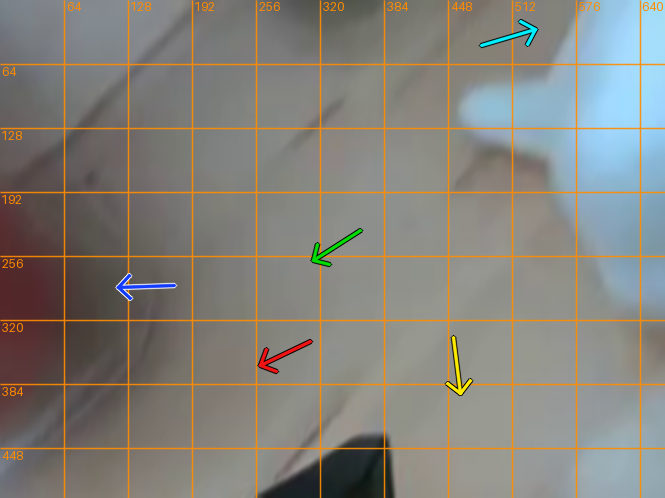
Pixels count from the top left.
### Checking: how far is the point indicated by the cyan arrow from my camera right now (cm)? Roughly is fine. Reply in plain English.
It's roughly 18 cm from the lens.

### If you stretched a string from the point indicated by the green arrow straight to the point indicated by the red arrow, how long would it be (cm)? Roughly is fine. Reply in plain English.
My estimate is 2 cm.

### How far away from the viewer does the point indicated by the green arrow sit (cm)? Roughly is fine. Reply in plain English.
It's 18 cm away.

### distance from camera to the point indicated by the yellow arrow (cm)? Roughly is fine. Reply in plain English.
Close to 16 cm.

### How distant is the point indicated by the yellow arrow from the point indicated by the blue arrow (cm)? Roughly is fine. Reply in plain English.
That's roughly 8 cm.

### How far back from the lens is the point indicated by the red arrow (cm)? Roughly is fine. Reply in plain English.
I'd say 18 cm.

